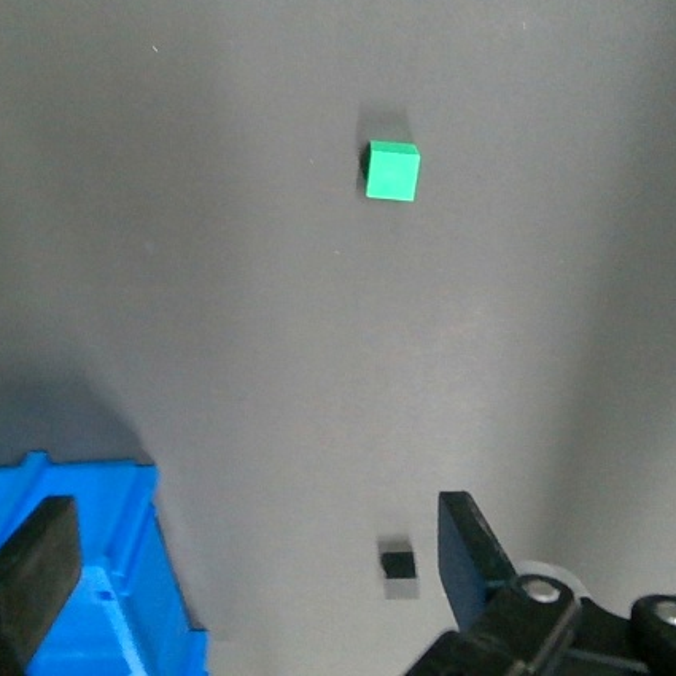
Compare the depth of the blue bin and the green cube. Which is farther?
the blue bin
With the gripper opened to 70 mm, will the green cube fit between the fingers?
yes
